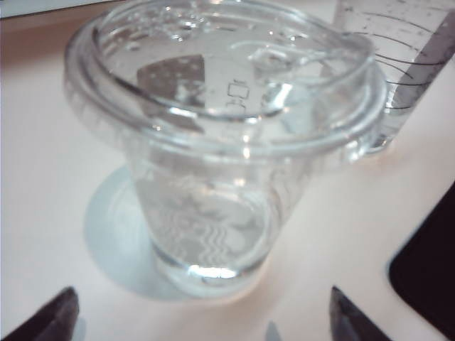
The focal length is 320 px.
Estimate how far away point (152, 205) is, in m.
0.188
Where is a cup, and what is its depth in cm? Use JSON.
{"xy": [226, 99], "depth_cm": 27.8}
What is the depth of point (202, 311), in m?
0.151
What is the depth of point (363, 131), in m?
0.240
